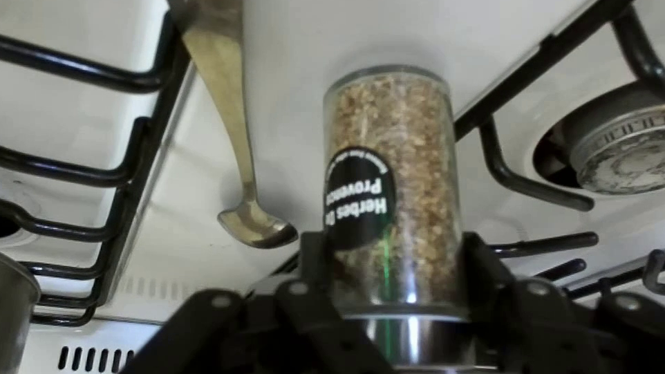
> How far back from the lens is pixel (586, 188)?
approximately 28.2 cm
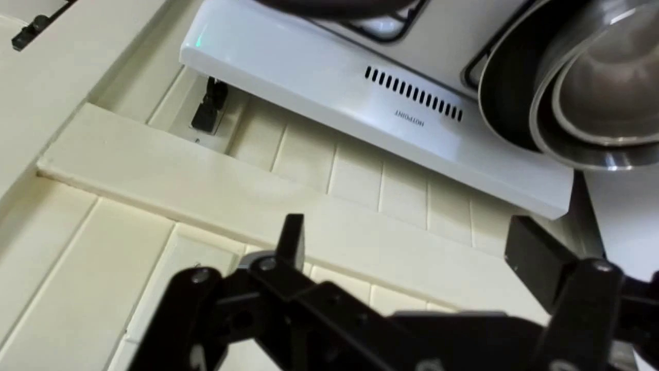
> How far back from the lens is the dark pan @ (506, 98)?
approximately 48.8 cm
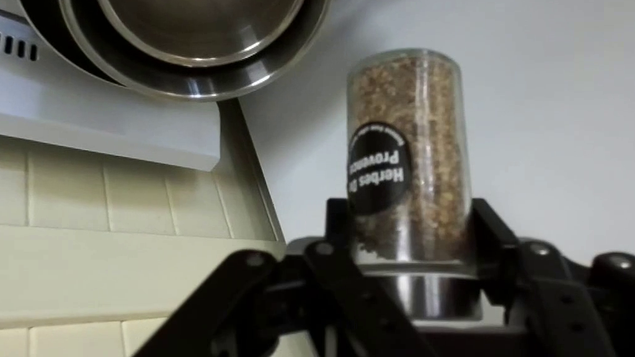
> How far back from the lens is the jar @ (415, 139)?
approximately 14.7 cm
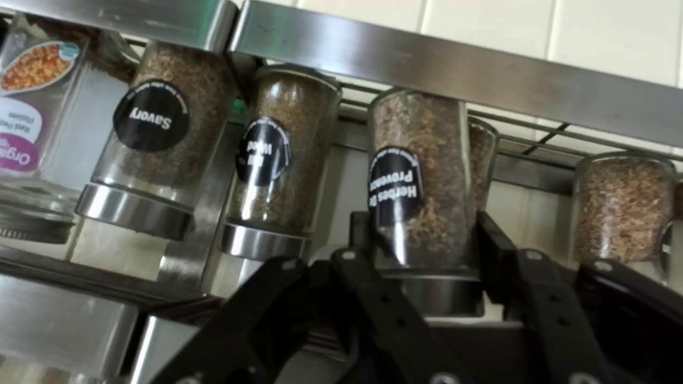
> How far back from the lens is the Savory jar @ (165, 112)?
approximately 16.1 cm
